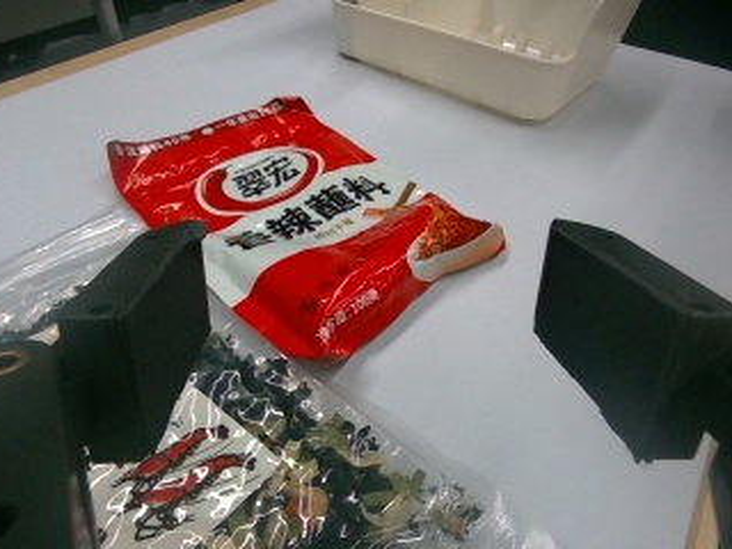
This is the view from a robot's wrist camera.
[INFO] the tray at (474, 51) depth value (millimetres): 369
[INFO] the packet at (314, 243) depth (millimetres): 263
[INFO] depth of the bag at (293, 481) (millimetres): 166
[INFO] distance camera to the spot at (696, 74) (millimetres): 478
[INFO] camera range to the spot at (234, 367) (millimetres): 201
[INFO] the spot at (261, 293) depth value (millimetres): 232
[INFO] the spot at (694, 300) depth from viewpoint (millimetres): 76
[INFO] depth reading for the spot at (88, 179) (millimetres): 310
